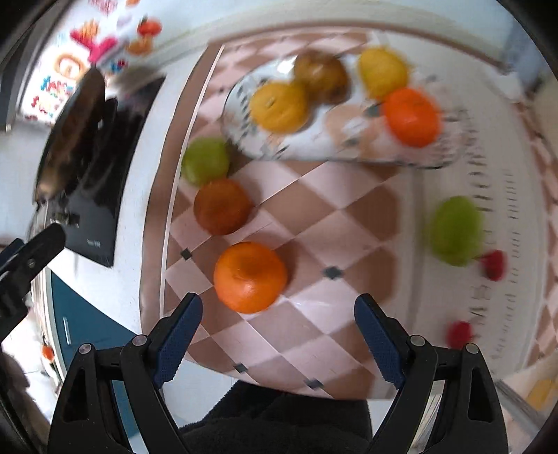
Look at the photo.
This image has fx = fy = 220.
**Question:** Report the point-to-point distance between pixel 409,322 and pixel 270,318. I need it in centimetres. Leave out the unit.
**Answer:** 14.1

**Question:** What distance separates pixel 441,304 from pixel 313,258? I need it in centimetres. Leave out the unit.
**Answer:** 14.3

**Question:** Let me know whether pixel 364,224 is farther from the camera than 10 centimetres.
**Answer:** yes

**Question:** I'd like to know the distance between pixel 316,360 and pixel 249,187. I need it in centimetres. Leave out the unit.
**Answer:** 19.5

